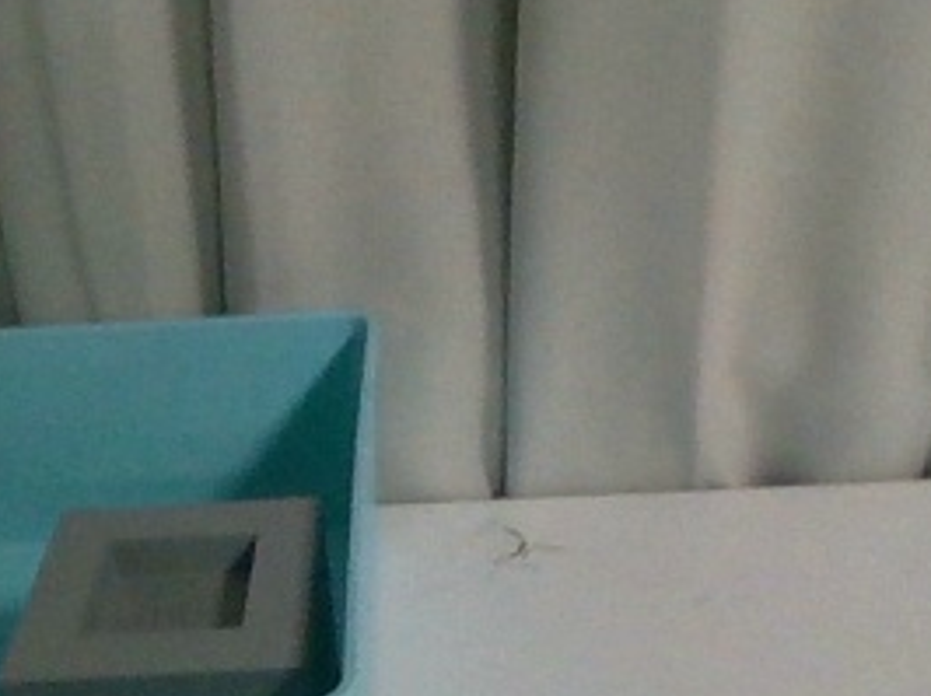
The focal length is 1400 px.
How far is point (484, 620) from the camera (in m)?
0.552
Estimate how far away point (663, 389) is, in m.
0.590
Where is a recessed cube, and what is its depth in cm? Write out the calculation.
Location: (155, 606)
Edge pixels: (25, 614), (311, 599)
Size in pixels = √((311 - 25)² + (614 - 599)²) = 286 px
Real size ≈ 8.9 cm
Distance from the camera = focal length · real size / size in pixels = 1400 · 8.9 / 286 = 43.6 cm
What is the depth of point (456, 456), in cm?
61.2
